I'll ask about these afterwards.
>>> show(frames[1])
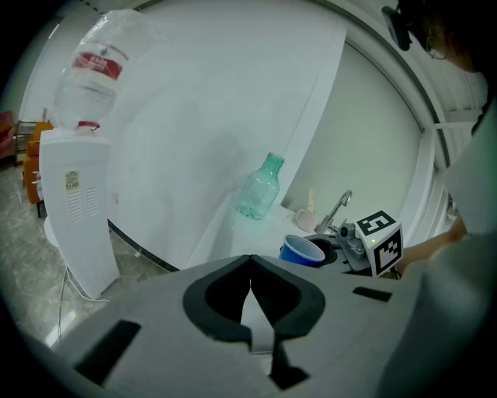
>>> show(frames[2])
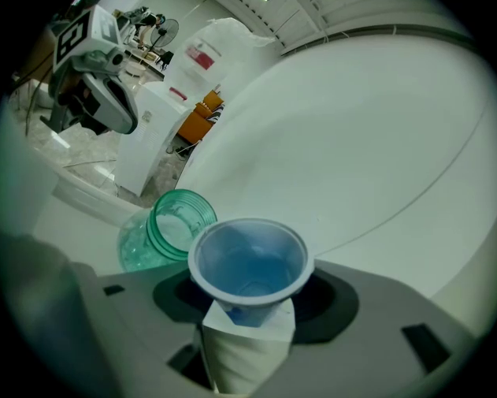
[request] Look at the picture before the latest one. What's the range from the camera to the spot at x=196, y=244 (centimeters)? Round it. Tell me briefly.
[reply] Around 65 cm.
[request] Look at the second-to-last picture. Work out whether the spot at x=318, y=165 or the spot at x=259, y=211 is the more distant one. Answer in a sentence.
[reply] I'd go with the spot at x=318, y=165.
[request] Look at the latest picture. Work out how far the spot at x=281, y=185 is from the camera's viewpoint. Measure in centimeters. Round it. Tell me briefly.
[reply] Maybe 21 cm.
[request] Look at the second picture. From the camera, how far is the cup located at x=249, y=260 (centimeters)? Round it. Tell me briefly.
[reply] 11 cm from the camera.
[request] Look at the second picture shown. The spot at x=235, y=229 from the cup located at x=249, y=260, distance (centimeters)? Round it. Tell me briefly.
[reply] Approximately 4 cm.
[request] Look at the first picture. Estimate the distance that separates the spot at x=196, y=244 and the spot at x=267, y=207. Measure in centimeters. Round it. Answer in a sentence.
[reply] It's about 51 cm.
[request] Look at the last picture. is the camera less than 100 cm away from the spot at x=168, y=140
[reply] yep
